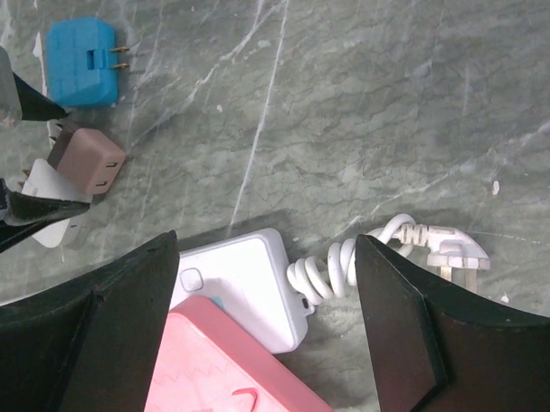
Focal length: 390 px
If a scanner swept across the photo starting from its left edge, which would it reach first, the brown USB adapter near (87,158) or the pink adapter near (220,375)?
the brown USB adapter
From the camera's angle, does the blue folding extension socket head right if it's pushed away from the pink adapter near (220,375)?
no
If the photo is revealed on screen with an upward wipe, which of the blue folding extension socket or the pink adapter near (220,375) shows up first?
the pink adapter
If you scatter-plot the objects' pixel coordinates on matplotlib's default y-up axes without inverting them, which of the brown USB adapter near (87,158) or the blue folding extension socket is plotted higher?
the brown USB adapter
